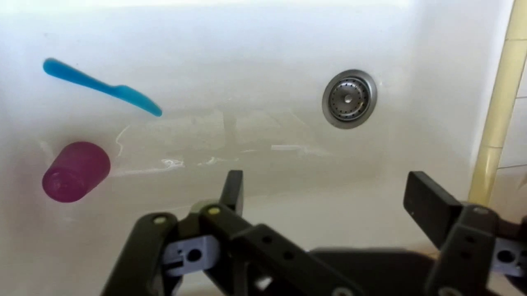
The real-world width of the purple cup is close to 2.7 inches.
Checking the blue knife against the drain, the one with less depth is the blue knife.
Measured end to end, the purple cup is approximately 4.1 inches.
